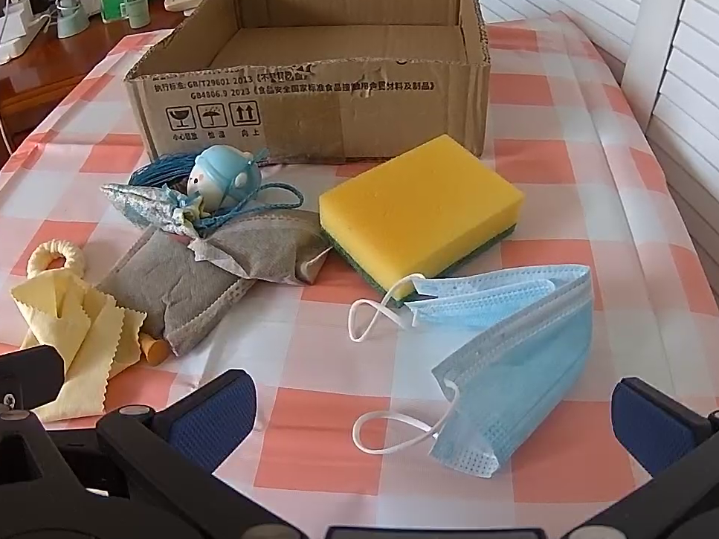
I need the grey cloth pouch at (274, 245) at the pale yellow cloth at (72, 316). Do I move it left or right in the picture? Left
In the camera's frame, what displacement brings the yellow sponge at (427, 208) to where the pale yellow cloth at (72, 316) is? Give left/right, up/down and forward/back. 19.4 cm left, then 5.9 cm down, then 4.8 cm back
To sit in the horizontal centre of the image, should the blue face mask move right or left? Left
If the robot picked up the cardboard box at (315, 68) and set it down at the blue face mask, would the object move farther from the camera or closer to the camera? Closer
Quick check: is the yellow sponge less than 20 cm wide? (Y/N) Y
